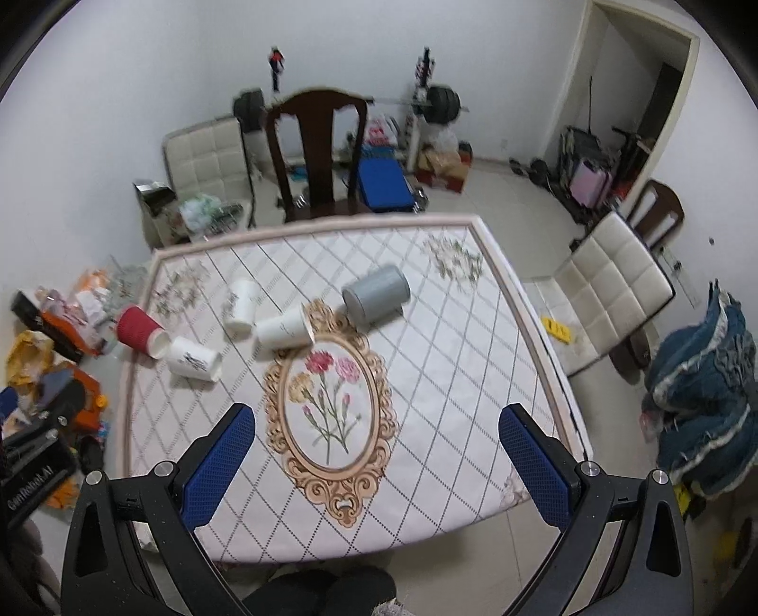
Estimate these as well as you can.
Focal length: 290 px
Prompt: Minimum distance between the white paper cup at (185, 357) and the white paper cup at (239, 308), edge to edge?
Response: roughly 2.1 in

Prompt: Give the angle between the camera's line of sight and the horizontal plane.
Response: roughly 55°

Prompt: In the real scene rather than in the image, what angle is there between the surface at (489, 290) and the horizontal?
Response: roughly 0°

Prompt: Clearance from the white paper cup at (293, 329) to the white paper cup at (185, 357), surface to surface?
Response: roughly 3.0 in

